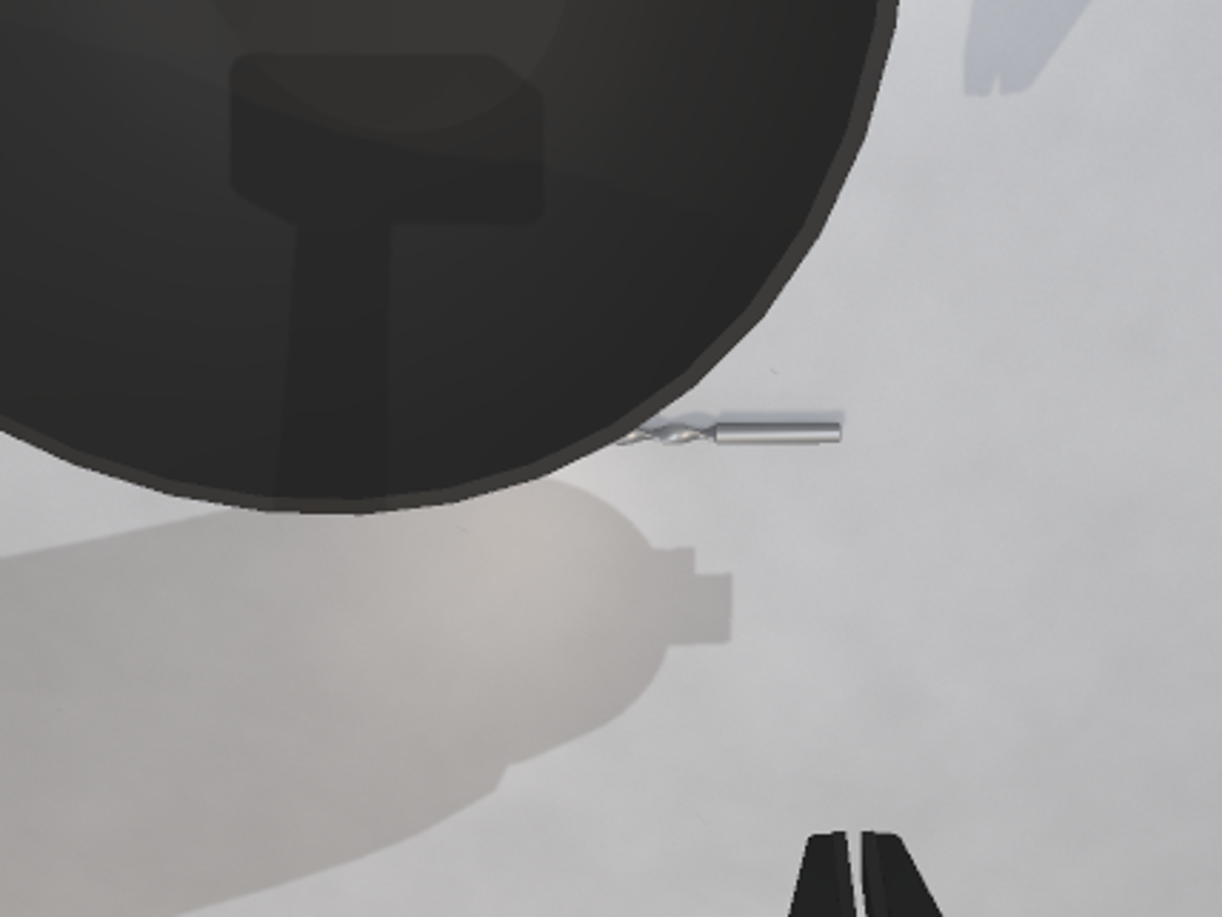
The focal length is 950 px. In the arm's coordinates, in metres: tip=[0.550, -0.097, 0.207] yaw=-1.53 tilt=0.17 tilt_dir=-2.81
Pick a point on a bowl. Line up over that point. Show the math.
Bowl: pixel (415, 132)
Spot straight below the gripper: (784, 446)
Error right in the image ≈ -0.076 m
Error up in the image ≈ 0.078 m
Image right, in the arm's axes = (cos(yaw), sin(yaw)) = (cos(-1.53), sin(-1.53)) = (0.041, -0.999)
Image up, in the arm's axes = (-sin(yaw), cos(yaw)) = (0.999, 0.041)
Move = error right * image right + error up * image up = -0.076 * (0.041, -0.999) + 0.078 * (0.999, 0.041) = (0.075, 0.079) m
Goal = tip + move = (0.550, -0.097) + (0.075, 0.079) = (0.625, -0.018) m
Length of the move = sqrt(0.075^2 + 0.079^2) = 0.109 m
Lined up already (within 0.02 m)? 0.109 >= 0.02, so no
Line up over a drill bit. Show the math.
Drill bit: pixel (738, 432)
Spot straight below the gripper: (784, 446)
Error right in the image ≈ -0.012 m
Error up in the image ≈ 0.006 m
Image right, in the arm's axes = (cos(yaw), sin(yaw)) = (cos(-1.53), sin(-1.53)) = (0.041, -0.999)
Image up, in the arm's axes = (-sin(yaw), cos(yaw)) = (0.999, 0.041)
Move = error right * image right + error up * image up = -0.012 * (0.041, -0.999) + 0.006 * (0.999, 0.041) = (0.006, 0.012) m
Goal = tip + move = (0.550, -0.097) + (0.006, 0.012) = (0.556, -0.085) m
Length of the move = sqrt(0.006^2 + 0.012^2) = 0.013 m
Lined up already (within 0.02 m)? 0.013 < 0.02, so yes
